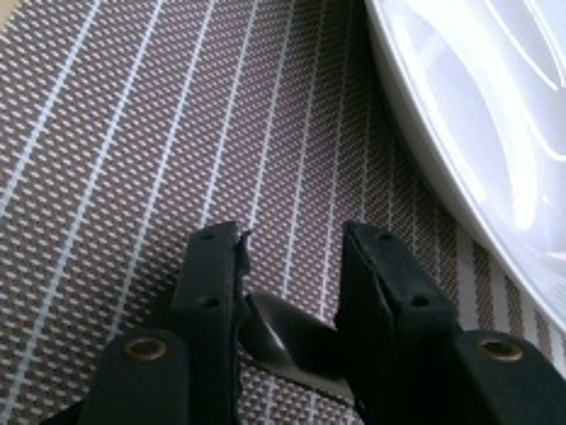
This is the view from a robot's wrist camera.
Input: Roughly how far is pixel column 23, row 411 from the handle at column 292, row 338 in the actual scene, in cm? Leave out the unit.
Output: 4.4
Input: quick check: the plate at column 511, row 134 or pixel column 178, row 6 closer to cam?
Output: pixel column 178, row 6
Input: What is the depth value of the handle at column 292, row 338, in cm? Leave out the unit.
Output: 8.9
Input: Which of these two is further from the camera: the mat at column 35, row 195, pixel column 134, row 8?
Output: pixel column 134, row 8
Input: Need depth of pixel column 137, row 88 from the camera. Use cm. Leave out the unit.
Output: 11.5
